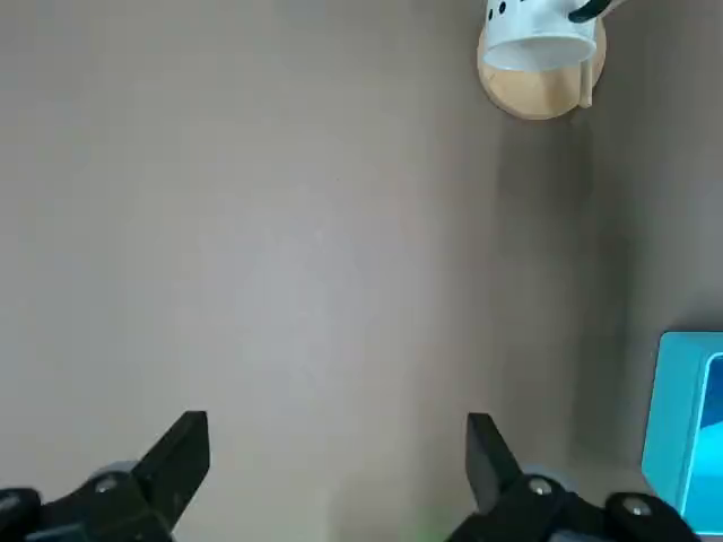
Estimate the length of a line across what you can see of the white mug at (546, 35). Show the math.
Actual size ≈ 8.8 cm
Opposite edges: (485, 35), (594, 35)
Apparent size = 594 - 485 = 109 px
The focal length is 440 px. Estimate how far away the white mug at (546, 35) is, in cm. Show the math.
Depth = focal length × actual size / apparent size = 440 × 8.8 / 109 = 35.5 cm
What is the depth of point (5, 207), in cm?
60.0
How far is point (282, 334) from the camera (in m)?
0.619
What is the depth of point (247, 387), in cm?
63.8
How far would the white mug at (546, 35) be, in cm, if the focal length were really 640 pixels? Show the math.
Depth = focal length × actual size / apparent size = 640 × 8.8 / 109 = 51.7 cm
